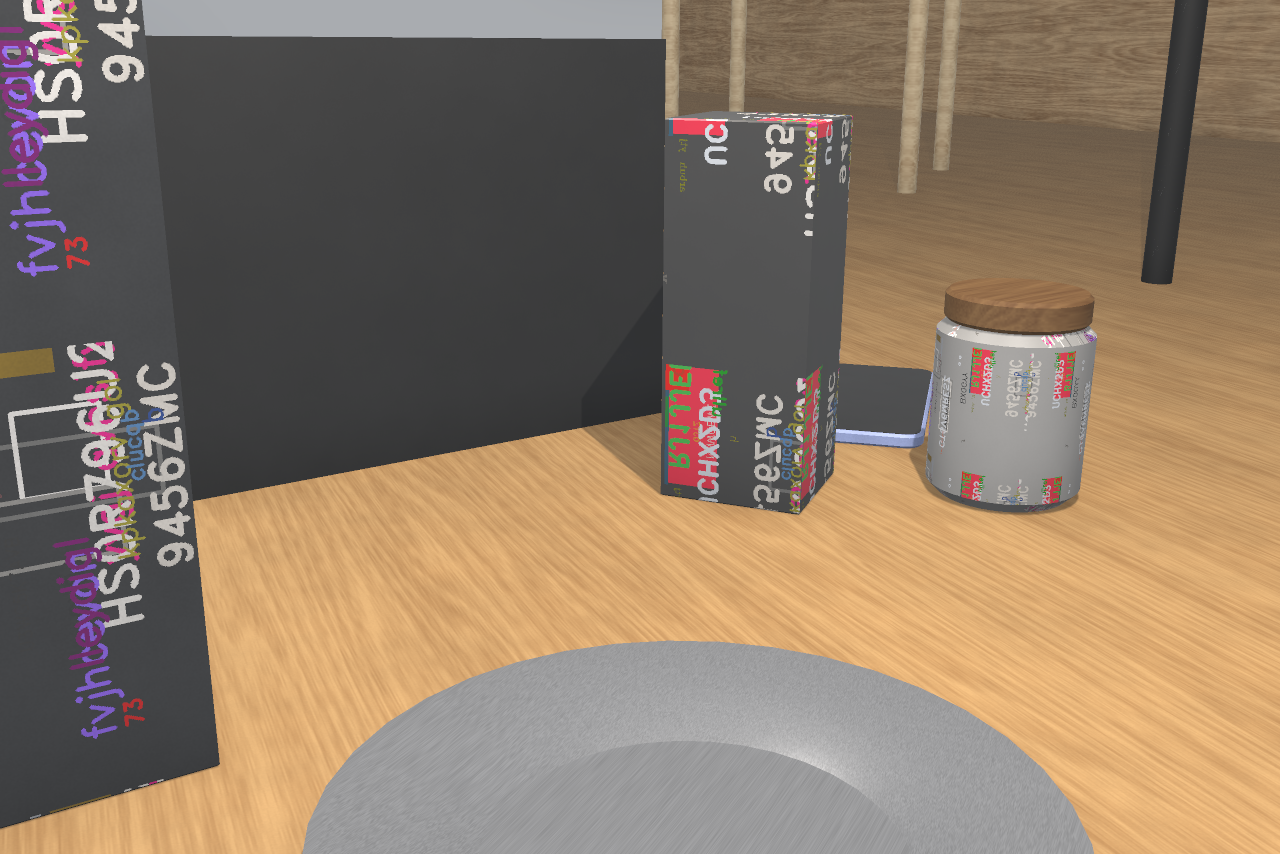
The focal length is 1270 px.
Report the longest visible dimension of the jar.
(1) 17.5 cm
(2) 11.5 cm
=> 2
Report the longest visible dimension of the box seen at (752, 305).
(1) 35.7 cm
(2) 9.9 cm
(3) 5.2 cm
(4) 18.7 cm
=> 4
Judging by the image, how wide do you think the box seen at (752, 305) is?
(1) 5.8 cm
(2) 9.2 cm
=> 2
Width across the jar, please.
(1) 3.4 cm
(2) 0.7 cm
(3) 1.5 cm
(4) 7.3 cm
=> 4
